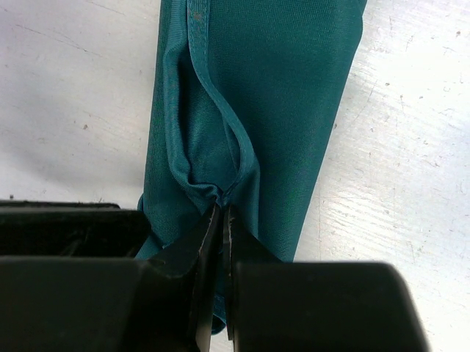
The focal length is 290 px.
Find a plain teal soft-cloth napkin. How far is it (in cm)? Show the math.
Location: (252, 71)
Opposite edges: (151, 119), (328, 136)
Span in pixels = √((328 − 151)² + (136 − 119)²) = 178 px
True span ≈ 8.4 cm
Depth = focal length × true span ÷ span in pixels = 290 × 8.4 ÷ 178 = 13.7 cm
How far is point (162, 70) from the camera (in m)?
0.13
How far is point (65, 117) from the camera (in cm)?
16.0
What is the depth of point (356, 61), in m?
0.12
